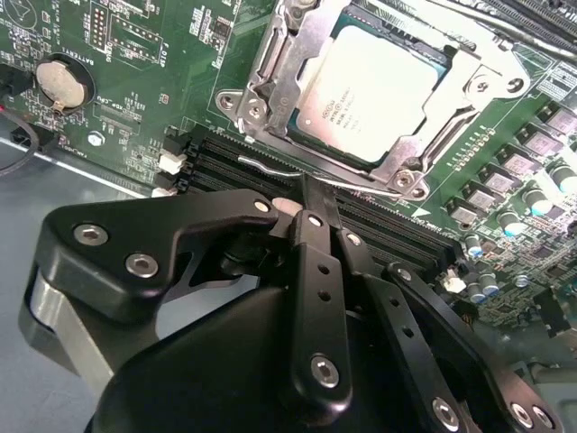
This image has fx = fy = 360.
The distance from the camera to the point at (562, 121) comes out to 13 centimeters.
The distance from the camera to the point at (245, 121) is 15 centimeters.
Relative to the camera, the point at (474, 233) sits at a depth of 18 centimeters.
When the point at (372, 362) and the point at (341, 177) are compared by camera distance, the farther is the point at (341, 177).
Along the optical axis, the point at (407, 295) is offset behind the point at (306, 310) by 3 centimeters.
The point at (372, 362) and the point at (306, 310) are 2 centimeters apart.
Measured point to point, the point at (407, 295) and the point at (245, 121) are 9 centimeters apart.
